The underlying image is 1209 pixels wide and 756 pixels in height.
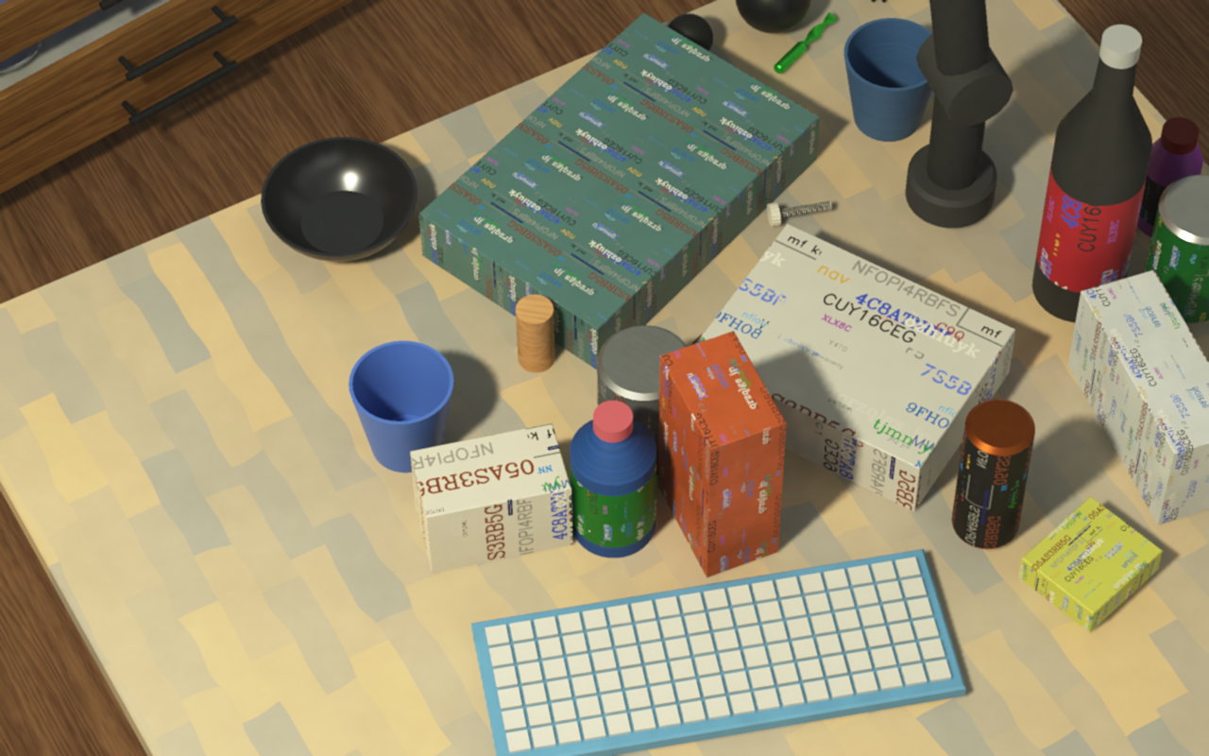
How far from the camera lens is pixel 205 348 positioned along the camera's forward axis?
2.61m

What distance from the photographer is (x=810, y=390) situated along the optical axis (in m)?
2.50

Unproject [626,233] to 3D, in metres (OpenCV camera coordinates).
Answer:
(0.018, -0.119, 2.604)

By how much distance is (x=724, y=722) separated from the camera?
7.783 ft

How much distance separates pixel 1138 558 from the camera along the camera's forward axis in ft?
8.01

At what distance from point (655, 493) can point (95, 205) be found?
1570 millimetres

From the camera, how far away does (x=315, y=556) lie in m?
2.48

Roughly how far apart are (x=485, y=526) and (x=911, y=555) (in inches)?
13.12

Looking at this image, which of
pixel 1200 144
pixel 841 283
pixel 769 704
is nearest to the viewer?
pixel 769 704

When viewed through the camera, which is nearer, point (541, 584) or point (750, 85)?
point (541, 584)

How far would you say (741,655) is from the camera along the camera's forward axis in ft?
7.90

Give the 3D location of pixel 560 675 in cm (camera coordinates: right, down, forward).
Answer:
(-3.3, 22.5, 239.5)

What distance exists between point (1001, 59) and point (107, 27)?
135.1 centimetres

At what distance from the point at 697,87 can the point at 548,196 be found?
0.17 metres

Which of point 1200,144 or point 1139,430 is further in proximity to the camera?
point 1200,144

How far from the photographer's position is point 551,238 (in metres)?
2.60

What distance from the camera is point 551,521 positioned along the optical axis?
245.3 cm
